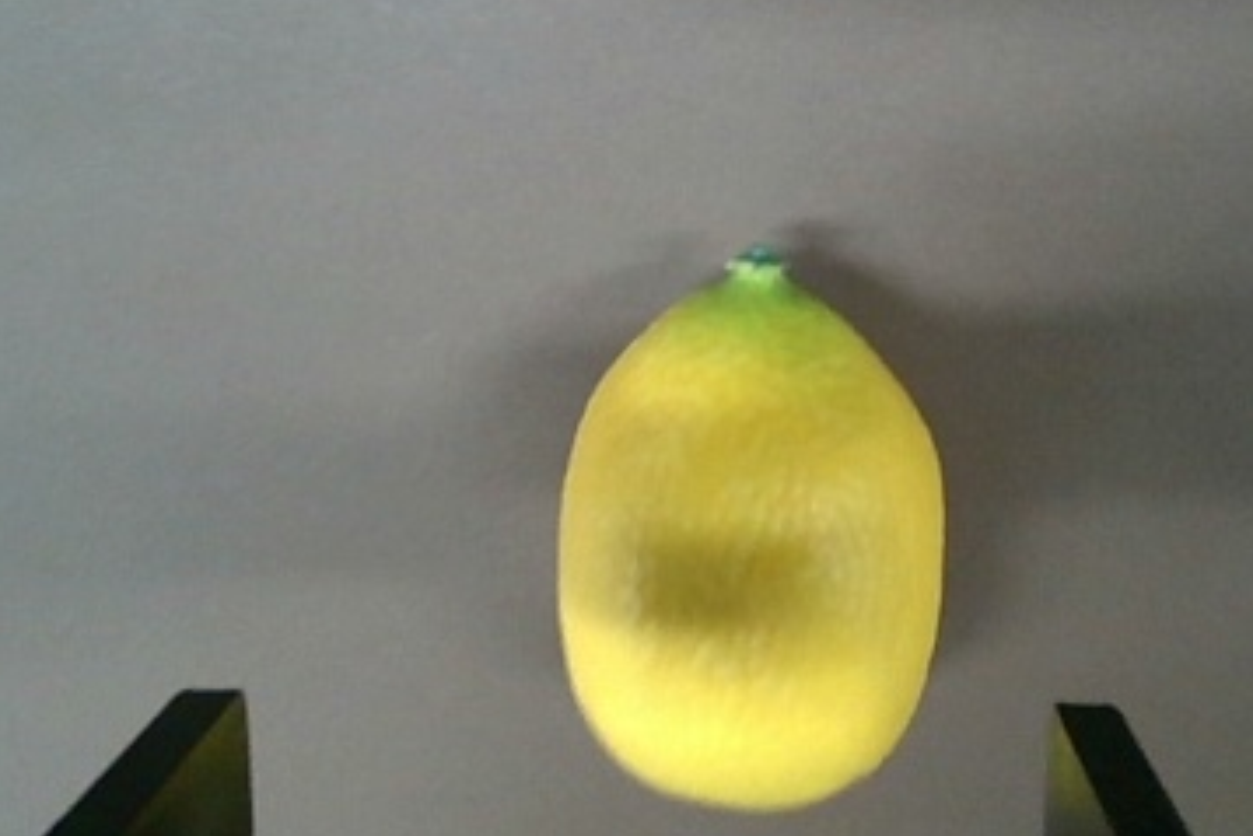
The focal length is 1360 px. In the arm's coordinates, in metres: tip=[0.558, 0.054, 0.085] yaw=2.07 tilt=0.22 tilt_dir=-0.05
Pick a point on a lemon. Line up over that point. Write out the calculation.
Lemon: at (750, 494)
Where the gripper would land: (686, 637)
Gap right in the image ≈ 0.010 m
Gap up in the image ≈ 0.020 m
Image right, in the arm's axes = (cos(yaw), sin(yaw)) = (cos(2.07), sin(2.07)) = (-0.479, 0.878)
Image up, in the arm's axes = (-sin(yaw), cos(yaw)) = (-0.878, -0.479)
Move = gap right × image right + gap up × image up = 0.010 × (-0.479, 0.878) + 0.020 × (-0.878, -0.479) = (-0.022, -0.001) m
New position = tip + move = (0.558, 0.054) + (-0.022, -0.001) = (0.536, 0.053) m
Length of the move = √((-0.022)² + (-0.001)²) = 0.022 m
Lined up already (within 0.02 m)? 0.022 ≥ 0.02, so no
